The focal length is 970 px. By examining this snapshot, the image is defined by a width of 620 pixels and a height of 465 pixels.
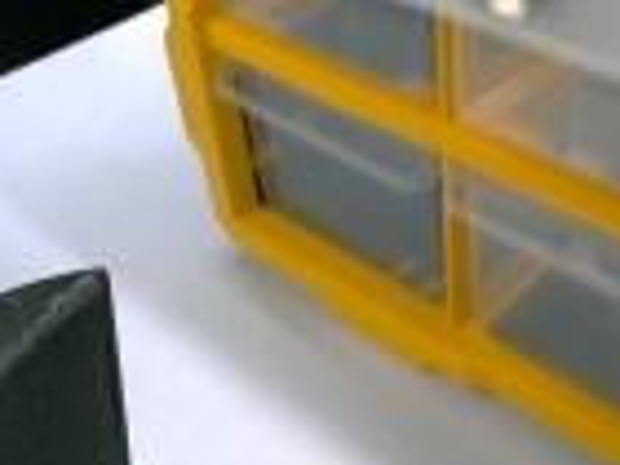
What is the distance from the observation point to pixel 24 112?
0.58m

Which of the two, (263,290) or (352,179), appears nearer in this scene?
(352,179)

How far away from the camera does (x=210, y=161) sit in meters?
0.42

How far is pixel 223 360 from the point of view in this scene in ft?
1.33

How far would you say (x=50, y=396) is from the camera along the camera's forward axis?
0.277 ft

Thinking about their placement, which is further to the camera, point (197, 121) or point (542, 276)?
point (197, 121)

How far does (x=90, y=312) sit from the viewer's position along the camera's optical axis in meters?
0.09

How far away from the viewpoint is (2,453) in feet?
0.26

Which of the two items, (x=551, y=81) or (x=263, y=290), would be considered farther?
(x=263, y=290)

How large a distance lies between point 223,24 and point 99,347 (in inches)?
11.74

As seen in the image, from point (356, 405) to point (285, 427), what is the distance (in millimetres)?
28

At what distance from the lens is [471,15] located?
16.1 centimetres

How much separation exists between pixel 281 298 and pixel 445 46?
0.17 metres

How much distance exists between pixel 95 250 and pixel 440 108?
22.6 centimetres

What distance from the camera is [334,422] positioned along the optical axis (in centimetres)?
37.1

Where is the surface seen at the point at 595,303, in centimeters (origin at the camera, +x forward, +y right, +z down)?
(30.8, 9.5, 2.3)

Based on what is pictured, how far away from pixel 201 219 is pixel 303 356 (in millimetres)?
112

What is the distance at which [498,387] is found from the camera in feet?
1.16

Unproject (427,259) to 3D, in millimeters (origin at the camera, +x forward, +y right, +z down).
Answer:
(366, 46, 10)

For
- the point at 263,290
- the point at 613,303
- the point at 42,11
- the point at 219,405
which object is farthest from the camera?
the point at 42,11

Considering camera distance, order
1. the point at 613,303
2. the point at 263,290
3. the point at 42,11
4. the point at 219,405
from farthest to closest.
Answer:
1. the point at 42,11
2. the point at 263,290
3. the point at 219,405
4. the point at 613,303

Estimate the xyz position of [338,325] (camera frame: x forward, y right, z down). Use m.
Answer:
(0.412, 0.014, 0.040)

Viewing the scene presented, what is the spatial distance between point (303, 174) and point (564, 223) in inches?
5.64
